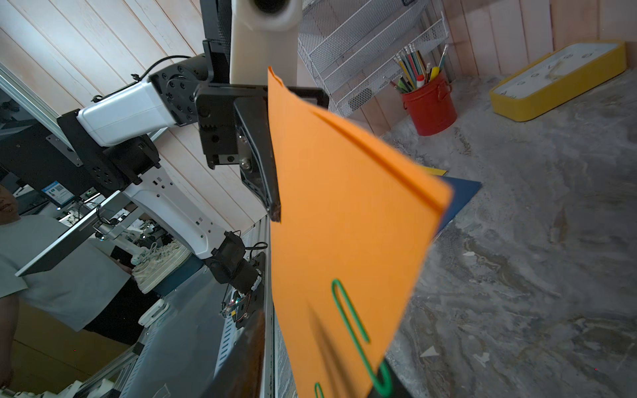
1. What depth would a depth sensor at the camera report for the spot at pixel 173,16? Report lengths in inches.
Roughly 23.4 inches
2. Determine the additional camera distance of the spot at pixel 429,155 over the spot at pixel 513,127. Report lengths in inches.
Roughly 3.6 inches
3. Camera-to-spot at pixel 174,162 range? Report lengths in inches.
Roughly 29.7 inches
4. The spot at pixel 523,337 — depth? Report lengths in inches.
Roughly 8.5 inches
